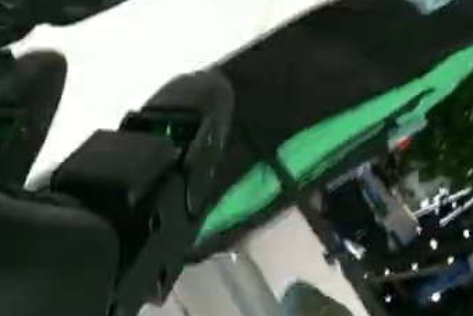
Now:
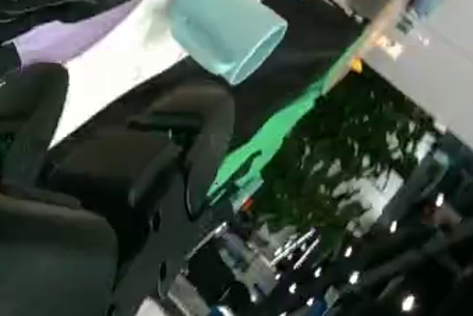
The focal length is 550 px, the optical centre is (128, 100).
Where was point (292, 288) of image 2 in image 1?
[433, 244]
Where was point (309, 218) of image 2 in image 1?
[468, 174]
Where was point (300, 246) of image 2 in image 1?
[451, 203]
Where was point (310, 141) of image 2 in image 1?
out of view
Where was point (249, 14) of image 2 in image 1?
out of view
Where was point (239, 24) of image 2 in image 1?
out of view
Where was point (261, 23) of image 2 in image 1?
out of view
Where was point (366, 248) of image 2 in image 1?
out of view
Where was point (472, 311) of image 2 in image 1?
out of view
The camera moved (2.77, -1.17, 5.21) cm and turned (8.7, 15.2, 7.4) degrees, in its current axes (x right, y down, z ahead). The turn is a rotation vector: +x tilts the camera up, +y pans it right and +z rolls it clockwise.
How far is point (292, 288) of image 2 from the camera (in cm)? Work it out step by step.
Match in image 1: (433, 244)
Lens distortion: small
Corrected for the turn = (433, 244) rotated by (-8.7, -15.2, -7.4) degrees = (292, 287)
Disparity in y = 287 − 288 = -1 px, too small to triangulate
Depth ≈ 467.0 cm
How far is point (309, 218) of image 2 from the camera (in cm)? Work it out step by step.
Match in image 1: (468, 174)
Lens distortion: small
Corrected for the turn = (468, 174) rotated by (-8.7, -15.2, -7.4) degrees = (308, 216)
Disparity in y = 216 − 218 = -2 px, too small to triangulate
Depth ≈ 431.4 cm
